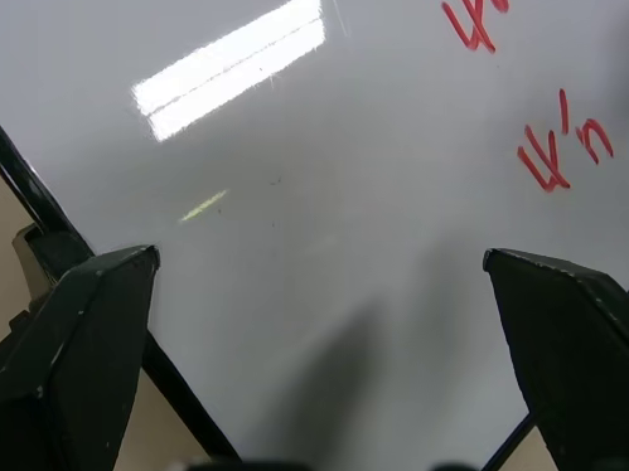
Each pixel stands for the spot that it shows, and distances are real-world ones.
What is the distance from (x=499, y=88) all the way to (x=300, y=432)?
112 millimetres

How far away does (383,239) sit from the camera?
13.0 centimetres

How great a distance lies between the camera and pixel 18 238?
95mm

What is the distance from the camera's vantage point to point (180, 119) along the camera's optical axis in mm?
108

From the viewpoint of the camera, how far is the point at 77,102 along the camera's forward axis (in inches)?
3.83

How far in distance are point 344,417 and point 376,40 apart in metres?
0.10

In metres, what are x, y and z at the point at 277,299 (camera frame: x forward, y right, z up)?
(0.117, -0.009, -0.015)

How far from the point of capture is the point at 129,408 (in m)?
0.08

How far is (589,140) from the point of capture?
0.547ft

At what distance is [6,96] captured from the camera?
9.1 cm

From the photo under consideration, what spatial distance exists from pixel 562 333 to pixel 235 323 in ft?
0.21

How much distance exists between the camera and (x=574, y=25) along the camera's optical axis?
0.17 m

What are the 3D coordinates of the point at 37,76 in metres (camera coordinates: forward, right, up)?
(0.093, -0.055, 0.031)

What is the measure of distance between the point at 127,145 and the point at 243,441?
7.0 cm

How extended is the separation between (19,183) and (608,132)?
0.18m

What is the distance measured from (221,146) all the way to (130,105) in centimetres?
2.2

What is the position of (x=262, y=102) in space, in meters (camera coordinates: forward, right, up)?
(0.117, -0.012, 0.032)

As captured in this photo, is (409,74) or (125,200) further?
(409,74)

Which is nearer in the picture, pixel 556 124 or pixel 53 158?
pixel 53 158

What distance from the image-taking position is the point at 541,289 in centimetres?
8.8

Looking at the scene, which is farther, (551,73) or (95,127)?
(551,73)
